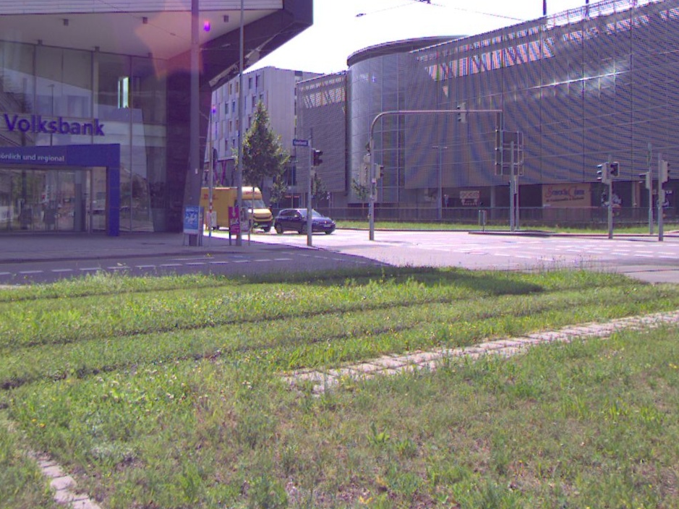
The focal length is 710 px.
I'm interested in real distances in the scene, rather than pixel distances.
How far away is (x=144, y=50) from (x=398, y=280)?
24423 mm

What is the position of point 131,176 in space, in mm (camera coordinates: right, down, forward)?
(-11569, -4151, 38146)

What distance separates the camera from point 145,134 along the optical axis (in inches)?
1342

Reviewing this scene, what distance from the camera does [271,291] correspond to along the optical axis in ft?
33.3

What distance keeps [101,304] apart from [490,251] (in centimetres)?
1568

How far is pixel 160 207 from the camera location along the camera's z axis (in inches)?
1345

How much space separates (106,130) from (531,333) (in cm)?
2864

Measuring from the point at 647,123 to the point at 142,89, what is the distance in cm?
5821

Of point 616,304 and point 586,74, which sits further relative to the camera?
point 586,74

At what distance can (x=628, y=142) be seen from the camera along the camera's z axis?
79.1m

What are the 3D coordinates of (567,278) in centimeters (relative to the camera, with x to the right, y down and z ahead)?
(392, 37, 1348)

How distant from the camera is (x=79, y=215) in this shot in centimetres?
3570

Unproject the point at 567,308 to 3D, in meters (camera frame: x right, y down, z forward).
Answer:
(2.80, 0.63, 9.69)

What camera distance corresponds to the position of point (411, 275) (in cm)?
1384

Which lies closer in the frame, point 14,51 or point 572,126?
point 14,51

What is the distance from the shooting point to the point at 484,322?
27.7 ft

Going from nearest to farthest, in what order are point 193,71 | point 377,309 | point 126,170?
point 377,309 → point 193,71 → point 126,170

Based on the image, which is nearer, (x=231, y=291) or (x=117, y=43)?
(x=231, y=291)

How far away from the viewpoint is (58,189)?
3494cm

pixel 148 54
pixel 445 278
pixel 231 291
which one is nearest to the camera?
pixel 231 291

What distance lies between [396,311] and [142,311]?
3108 millimetres

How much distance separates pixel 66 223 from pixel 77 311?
2871cm

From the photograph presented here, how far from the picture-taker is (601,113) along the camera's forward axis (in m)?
81.2
